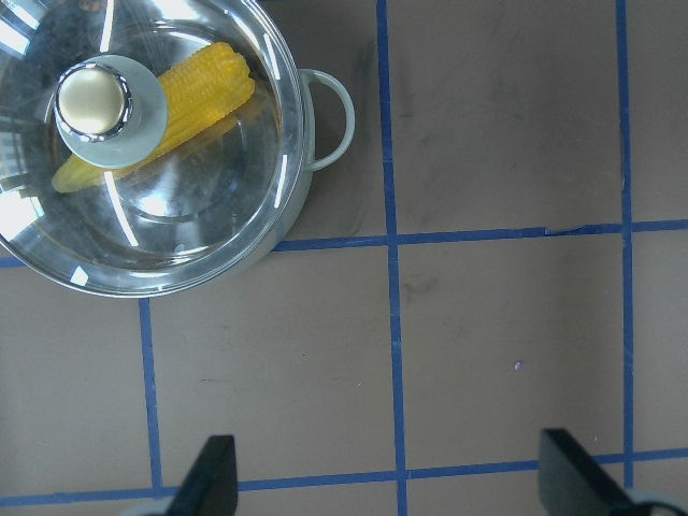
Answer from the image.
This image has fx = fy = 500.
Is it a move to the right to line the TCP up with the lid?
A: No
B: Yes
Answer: A
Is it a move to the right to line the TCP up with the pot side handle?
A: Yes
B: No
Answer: B
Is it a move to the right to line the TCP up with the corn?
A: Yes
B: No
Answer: B
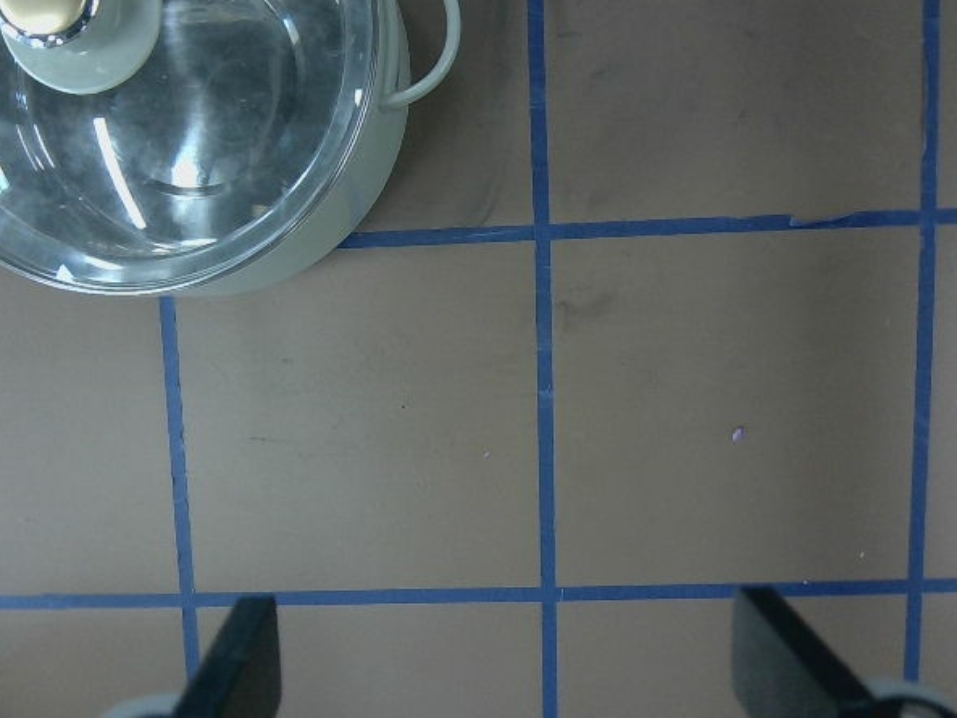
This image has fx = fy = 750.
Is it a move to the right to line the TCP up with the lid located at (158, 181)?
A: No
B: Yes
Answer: A
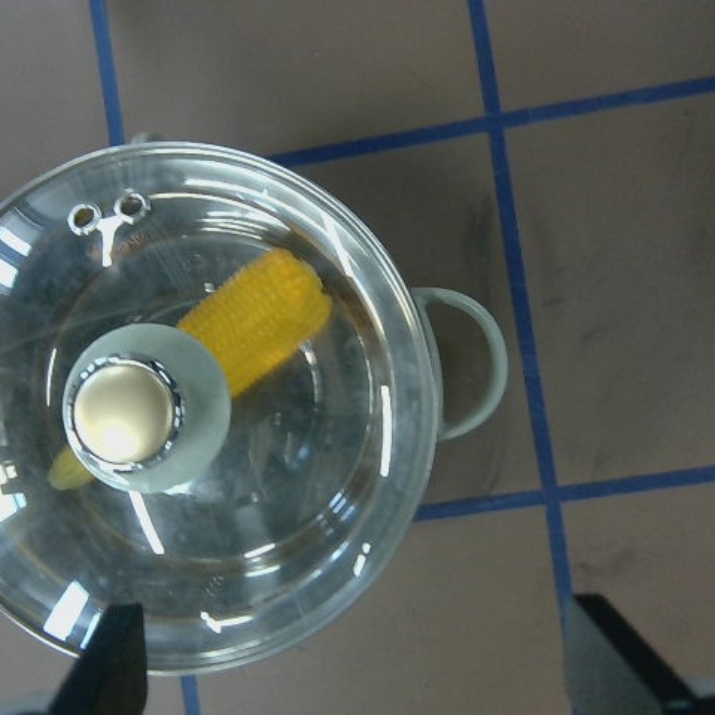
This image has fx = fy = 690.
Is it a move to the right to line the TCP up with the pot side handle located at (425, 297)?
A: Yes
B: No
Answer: A
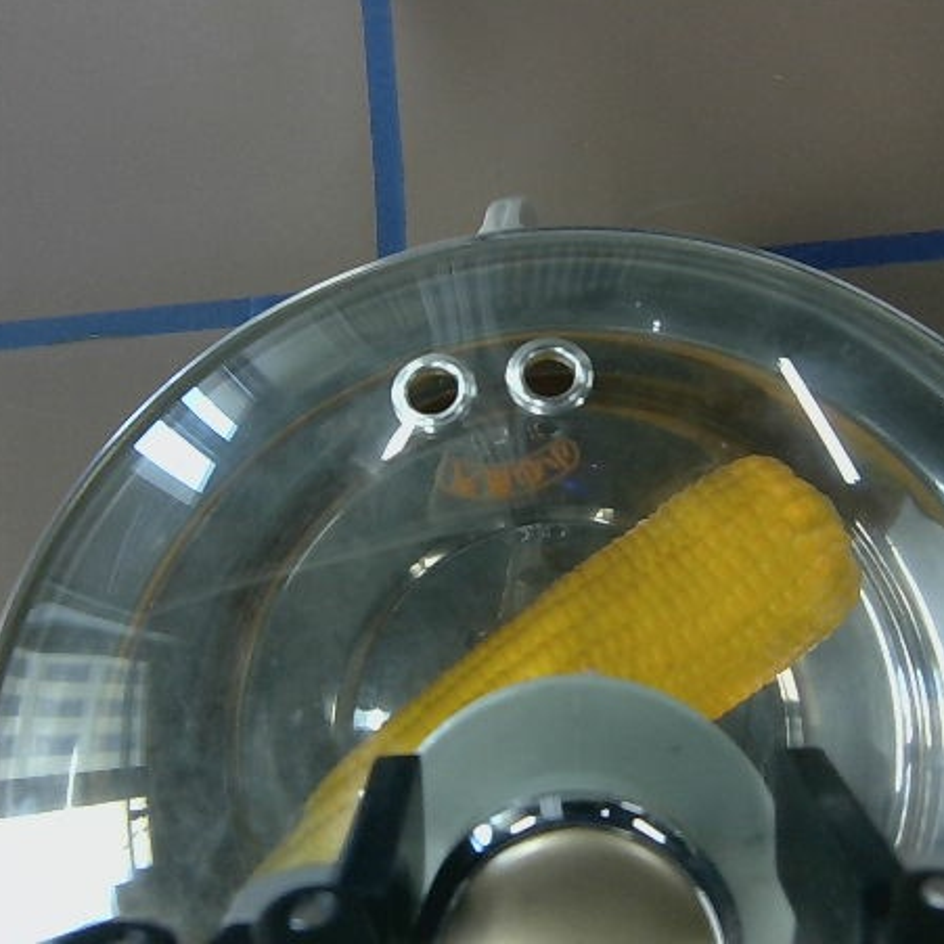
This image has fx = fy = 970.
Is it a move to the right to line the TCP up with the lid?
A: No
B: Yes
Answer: A
